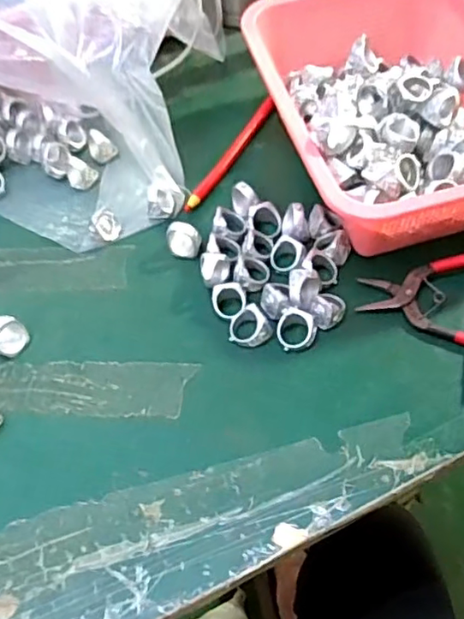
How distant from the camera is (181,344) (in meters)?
0.417

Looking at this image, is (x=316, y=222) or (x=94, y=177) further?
(x=94, y=177)

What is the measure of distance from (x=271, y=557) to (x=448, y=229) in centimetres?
27.2

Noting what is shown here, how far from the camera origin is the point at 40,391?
1.341 ft

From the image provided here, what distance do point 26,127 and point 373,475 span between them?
1.401 feet

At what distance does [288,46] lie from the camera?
1.841ft

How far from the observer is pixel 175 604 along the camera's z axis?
30.9 cm

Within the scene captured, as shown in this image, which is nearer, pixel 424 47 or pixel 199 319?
pixel 199 319

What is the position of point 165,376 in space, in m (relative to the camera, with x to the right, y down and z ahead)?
(-0.045, 0.048, 0.403)

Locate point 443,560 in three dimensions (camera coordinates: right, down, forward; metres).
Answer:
(0.377, 0.446, 0.942)

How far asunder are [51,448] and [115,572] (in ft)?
0.319

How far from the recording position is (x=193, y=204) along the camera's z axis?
49.4cm

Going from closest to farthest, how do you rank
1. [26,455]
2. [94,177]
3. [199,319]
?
[26,455] < [199,319] < [94,177]

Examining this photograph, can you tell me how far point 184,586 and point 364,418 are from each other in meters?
0.153

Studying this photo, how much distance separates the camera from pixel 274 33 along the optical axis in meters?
0.549

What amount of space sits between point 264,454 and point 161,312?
13.6 cm

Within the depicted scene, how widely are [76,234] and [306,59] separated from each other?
267mm

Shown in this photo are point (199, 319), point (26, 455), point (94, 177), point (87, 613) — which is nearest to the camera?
point (87, 613)

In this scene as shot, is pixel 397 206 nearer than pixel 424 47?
Yes

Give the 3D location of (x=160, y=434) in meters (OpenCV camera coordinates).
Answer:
(-0.046, 0.083, 0.376)

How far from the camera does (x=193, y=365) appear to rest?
406 millimetres

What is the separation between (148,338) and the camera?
1.392 feet

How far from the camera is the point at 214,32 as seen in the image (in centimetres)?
54.9
